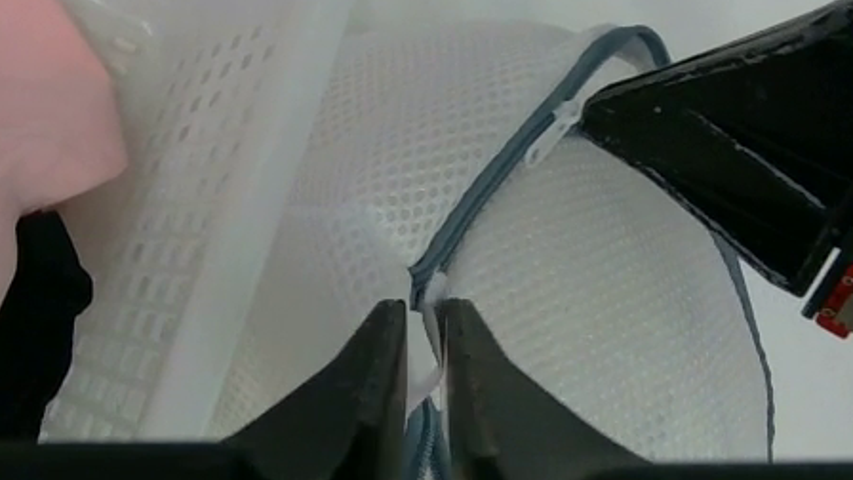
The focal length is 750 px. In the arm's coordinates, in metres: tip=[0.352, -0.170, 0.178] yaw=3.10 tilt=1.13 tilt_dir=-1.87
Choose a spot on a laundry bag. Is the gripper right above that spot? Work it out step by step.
Laundry bag: pixel (600, 280)
Where the gripper would land: (318, 333)
Gap right in the image ≈ 0.075 m
Gap up in the image ≈ 0.015 m
Image right, in the arm's axes = (cos(yaw), sin(yaw)) = (cos(3.10), sin(3.10)) = (-0.999, 0.042)
Image up, in the arm's axes = (-sin(yaw), cos(yaw)) = (-0.042, -0.999)
Move = gap right × image right + gap up × image up = 0.075 × (-0.999, 0.042) + 0.015 × (-0.042, -0.999) = (-0.076, -0.012) m
Goal = tip + move = (0.352, -0.170) + (-0.076, -0.012) = (0.276, -0.182) m
Length of the move = √((-0.076)² + (-0.012)²) = 0.077 m
Lined up (within 0.02 m)? 0.077 ≥ 0.02, so no
